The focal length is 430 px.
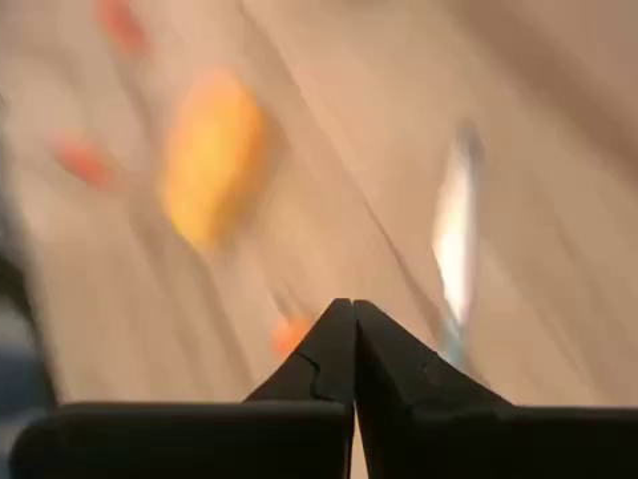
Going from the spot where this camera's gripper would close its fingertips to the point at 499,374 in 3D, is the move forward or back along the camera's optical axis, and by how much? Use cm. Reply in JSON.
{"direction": "forward", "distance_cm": 13.1}

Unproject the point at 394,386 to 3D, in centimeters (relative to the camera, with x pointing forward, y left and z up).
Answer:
(6.5, -1.1, -2.2)

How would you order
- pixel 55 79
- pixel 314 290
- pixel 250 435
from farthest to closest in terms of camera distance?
1. pixel 55 79
2. pixel 314 290
3. pixel 250 435

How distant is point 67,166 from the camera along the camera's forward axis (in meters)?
0.432

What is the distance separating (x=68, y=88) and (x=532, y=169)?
1.470ft

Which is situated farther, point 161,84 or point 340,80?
point 161,84

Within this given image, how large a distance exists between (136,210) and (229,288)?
0.124m

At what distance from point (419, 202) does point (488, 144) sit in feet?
0.174

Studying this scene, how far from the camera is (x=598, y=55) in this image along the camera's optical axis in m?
0.238

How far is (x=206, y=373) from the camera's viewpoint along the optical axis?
32.5 cm

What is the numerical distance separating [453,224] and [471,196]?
1.9 cm

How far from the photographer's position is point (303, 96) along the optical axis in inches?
12.56

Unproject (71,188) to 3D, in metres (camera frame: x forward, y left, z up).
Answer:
(0.424, 0.245, 0.051)

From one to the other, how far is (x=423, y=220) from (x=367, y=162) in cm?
5.5

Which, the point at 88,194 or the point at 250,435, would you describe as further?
the point at 88,194

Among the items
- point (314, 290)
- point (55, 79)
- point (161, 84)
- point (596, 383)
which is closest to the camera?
point (596, 383)

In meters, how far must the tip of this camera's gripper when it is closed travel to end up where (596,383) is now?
0.181

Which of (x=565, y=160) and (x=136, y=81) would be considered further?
(x=136, y=81)

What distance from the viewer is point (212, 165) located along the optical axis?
0.291 metres

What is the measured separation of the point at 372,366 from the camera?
7.7 centimetres

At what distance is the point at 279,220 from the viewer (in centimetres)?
31.5

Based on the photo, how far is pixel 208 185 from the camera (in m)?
0.294

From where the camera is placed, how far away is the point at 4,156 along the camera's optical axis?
19.07 inches

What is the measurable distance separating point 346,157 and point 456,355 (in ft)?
0.478

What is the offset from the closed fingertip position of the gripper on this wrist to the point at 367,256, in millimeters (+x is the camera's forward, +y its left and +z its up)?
(173, -22, 8)

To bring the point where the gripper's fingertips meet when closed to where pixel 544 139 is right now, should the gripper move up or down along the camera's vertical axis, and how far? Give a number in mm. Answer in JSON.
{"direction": "up", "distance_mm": 76}

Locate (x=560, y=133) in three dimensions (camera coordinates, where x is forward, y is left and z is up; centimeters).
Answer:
(24.2, -13.5, 5.9)
